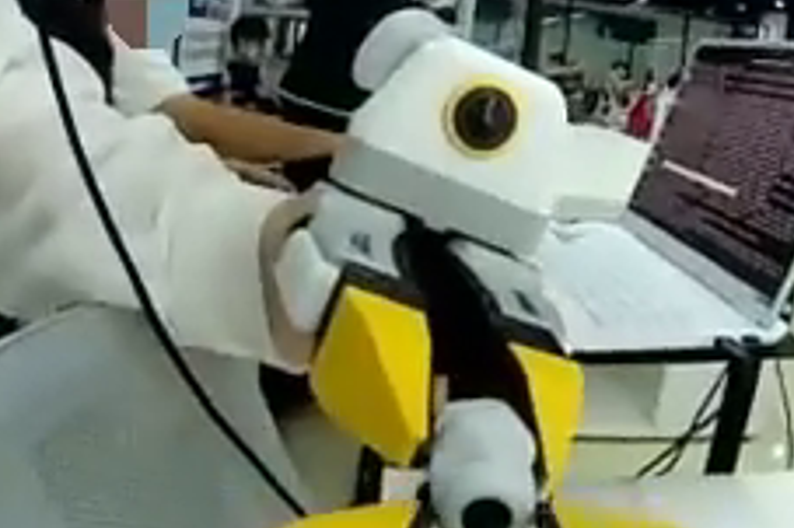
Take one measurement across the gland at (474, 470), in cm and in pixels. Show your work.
Real span ≈ 2.0 cm
Edge pixels: (423, 475), (532, 466)
Span in the image = √((532 - 423)² + (475 - 466)²) = 109 px
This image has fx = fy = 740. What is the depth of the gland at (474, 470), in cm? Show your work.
Depth = focal length × real span / span in the image = 740 × 2.0 / 109 = 13.6 cm
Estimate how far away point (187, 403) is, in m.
0.30
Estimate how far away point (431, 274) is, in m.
0.24
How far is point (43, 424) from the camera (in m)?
0.22
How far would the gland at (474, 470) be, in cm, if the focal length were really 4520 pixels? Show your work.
Depth = focal length × real span / span in the image = 4520 × 2.0 / 109 = 82.9 cm
